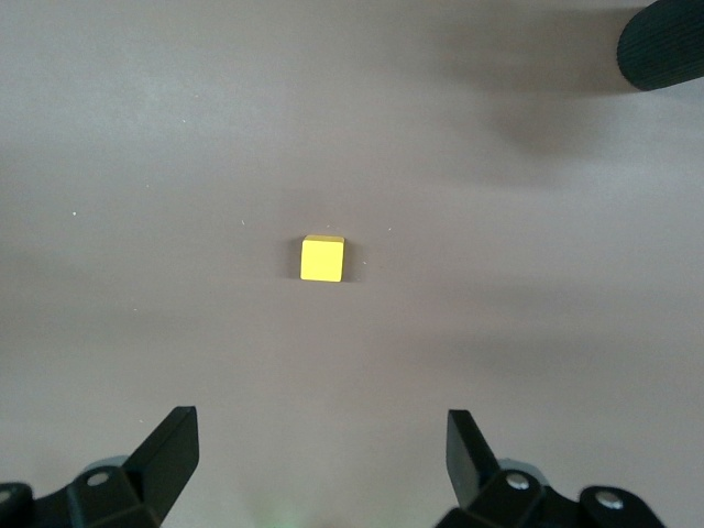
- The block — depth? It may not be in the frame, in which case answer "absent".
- 51.8 centimeters
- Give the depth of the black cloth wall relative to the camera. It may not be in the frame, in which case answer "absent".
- absent
